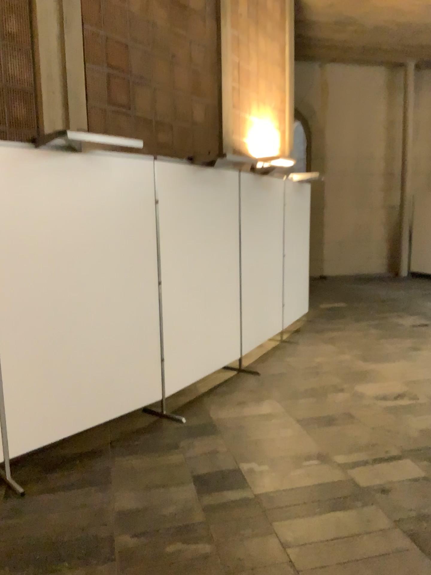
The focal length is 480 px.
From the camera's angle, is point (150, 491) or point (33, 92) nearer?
point (150, 491)

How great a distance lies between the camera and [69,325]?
305cm

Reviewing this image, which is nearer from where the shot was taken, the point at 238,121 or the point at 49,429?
the point at 49,429

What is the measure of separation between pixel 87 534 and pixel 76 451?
88cm

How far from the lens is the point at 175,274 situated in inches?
148

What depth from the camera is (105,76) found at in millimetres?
3453

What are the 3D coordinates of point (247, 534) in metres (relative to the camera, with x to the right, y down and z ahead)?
(0.15, 1.20, 2.32)

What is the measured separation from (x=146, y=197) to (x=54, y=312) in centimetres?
105

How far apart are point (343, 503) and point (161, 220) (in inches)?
87.3

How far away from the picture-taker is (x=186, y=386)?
4.01m

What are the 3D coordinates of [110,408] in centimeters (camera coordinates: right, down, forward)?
(-74, 86, 335)

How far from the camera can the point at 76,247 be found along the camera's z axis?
3.03 m

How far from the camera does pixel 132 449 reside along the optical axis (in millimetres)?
3199

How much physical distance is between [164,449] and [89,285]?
119 cm

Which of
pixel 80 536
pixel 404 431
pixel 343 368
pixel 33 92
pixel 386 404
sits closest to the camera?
pixel 80 536

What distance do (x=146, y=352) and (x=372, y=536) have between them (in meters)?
1.93

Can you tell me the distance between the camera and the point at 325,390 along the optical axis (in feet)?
13.5

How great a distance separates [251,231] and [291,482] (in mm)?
2657

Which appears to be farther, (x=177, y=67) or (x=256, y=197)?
(x=256, y=197)

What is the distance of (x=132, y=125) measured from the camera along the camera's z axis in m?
3.70

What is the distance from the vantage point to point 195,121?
4387 mm

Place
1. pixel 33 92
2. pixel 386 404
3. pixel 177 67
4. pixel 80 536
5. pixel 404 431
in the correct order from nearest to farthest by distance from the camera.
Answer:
1. pixel 80 536
2. pixel 33 92
3. pixel 404 431
4. pixel 386 404
5. pixel 177 67

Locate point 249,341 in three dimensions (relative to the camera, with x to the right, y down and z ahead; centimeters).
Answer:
(34, 57, 494)
